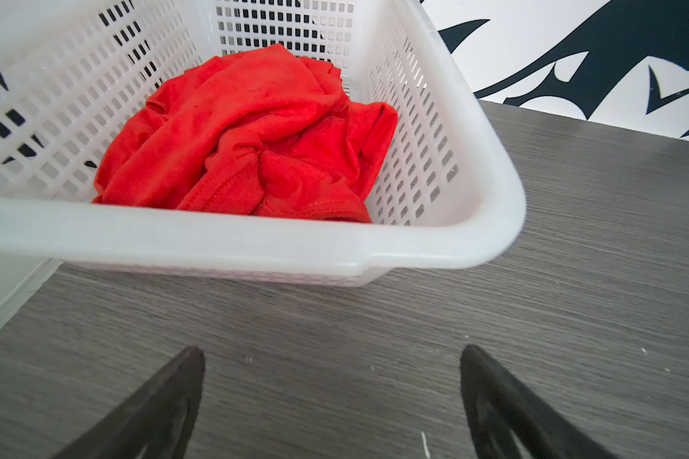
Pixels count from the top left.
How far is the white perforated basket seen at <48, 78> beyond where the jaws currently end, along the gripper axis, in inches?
About 4.8 in.
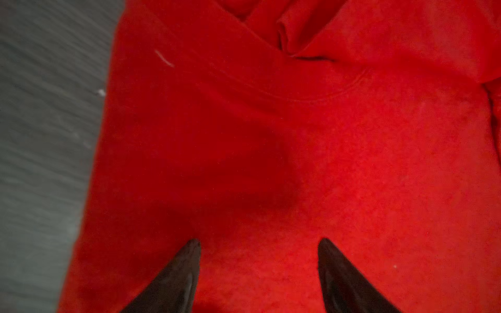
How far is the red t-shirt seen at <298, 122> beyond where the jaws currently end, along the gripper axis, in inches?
About 1.7 in.
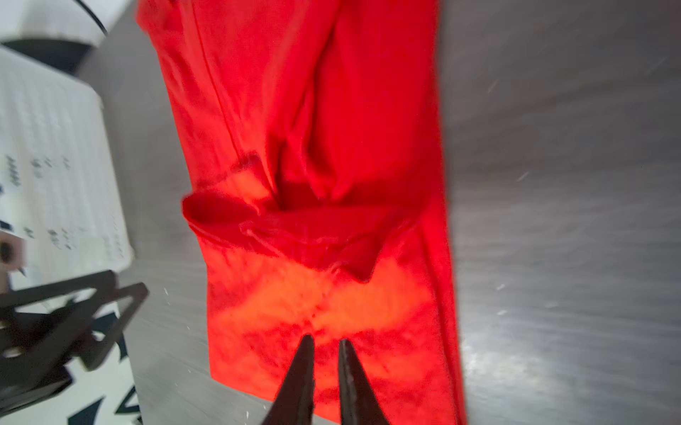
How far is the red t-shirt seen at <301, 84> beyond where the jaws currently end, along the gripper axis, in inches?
About 4.9 in.
